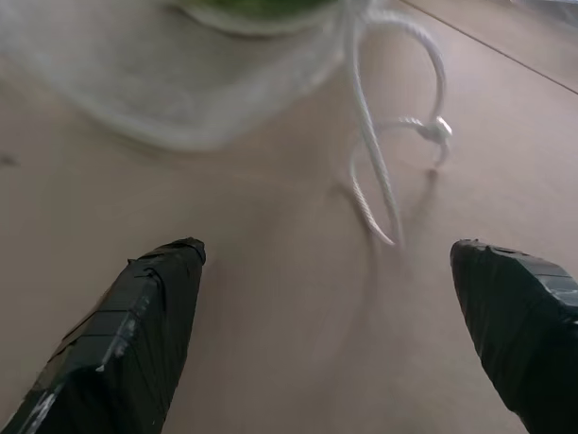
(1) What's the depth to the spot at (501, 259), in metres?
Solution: approximately 0.078 metres
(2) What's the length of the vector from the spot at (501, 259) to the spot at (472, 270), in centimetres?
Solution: approximately 1.1 centimetres
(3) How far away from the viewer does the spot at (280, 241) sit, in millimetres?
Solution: approximately 138 millimetres
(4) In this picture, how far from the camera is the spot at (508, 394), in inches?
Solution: approximately 2.9 inches
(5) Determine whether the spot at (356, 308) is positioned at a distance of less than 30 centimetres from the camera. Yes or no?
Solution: yes
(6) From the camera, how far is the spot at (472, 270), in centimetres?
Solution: approximately 8.8 centimetres
